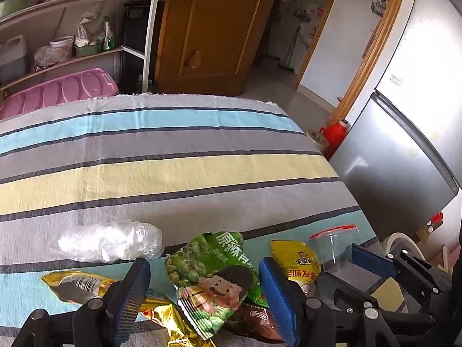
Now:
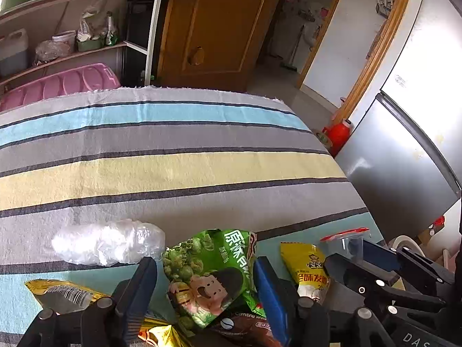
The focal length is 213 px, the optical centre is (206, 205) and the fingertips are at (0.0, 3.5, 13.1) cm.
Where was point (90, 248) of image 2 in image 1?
[94, 247]
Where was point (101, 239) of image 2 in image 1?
[104, 238]
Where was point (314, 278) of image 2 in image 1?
[302, 273]
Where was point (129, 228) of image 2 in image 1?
[129, 228]
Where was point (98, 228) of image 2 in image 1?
[101, 228]
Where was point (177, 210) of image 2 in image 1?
[173, 211]
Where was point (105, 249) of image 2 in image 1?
[108, 246]
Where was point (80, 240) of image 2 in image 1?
[85, 239]
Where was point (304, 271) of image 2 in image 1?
[293, 267]
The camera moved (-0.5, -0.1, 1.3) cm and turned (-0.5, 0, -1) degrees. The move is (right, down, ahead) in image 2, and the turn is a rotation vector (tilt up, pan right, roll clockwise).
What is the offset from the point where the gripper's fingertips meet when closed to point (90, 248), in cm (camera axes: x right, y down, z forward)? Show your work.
In image 1: (94, 247)
Lens distortion: too large to triangulate
Estimated depth ≈ 11.2 cm
Right of the camera ≈ -6.9 cm
Down from the camera ≈ 2.6 cm
From the fingertips = (right, down, depth) - fingertips = (-6.9, 2.6, 11.2) - (0.0, 3.5, 13.1) = (-6.9, -0.9, -1.9) cm
If I closed now, would that point be between the fingertips? no
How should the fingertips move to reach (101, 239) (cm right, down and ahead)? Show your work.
In image 1: (104, 238)
Lens distortion: too large to triangulate
Estimated depth ≈ 11.3 cm
Right of the camera ≈ -6.2 cm
Down from the camera ≈ 2.0 cm
From the fingertips = (right, down, depth) - fingertips = (-6.2, 2.0, 11.3) - (0.0, 3.5, 13.1) = (-6.2, -1.5, -1.8) cm
If I closed now, would that point be between the fingertips? no
